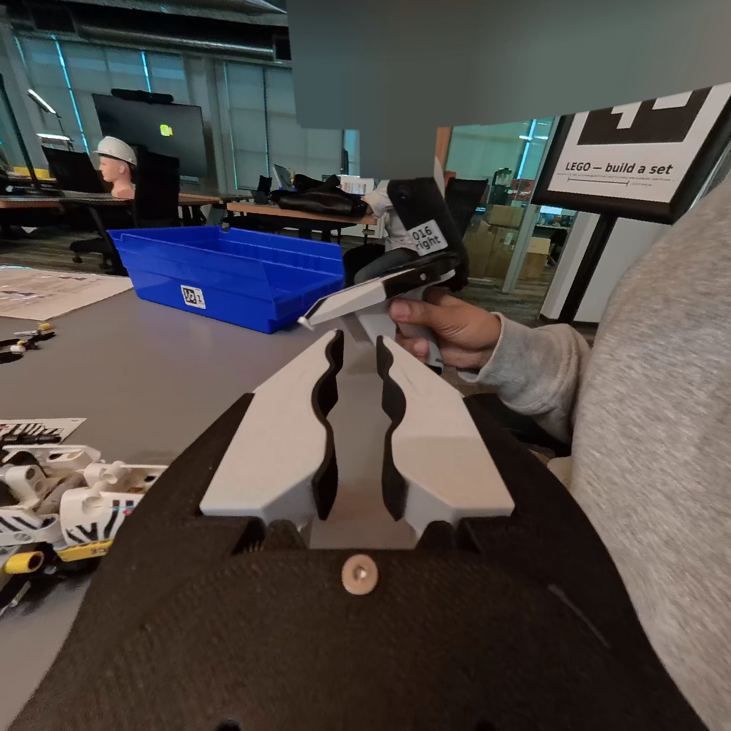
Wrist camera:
[request] Of the point at (125, 374) and the point at (201, 127), which one is farther from the camera?
[reply] The point at (201, 127)
[request] Does the point at (195, 294) appear closer to the camera than the point at (314, 214) in this picture? (yes/no)
[reply] Yes
[request] Give me the direct distance from the point at (314, 214) to the point at (507, 592). Use centimetres. A rough figure will do.
[reply] 169 centimeters
[request] What depth would a depth sensor at the camera report for the point at (507, 592) (centimetres)? A rough figure will do.
[reply] 5 centimeters
[request] Please determine whether the point at (691, 383) is closer to the camera than the point at (553, 425). (yes/no)
[reply] Yes
[request] How far would I have to move to get from the point at (553, 425) to the point at (195, 294) in a straight line (centimetres)? A rough figure will do.
[reply] 49 centimeters
[request] What's the straight distance from the point at (125, 374) over to the point at (691, 383) (centimetres)? A rough figure will do.
[reply] 44 centimeters
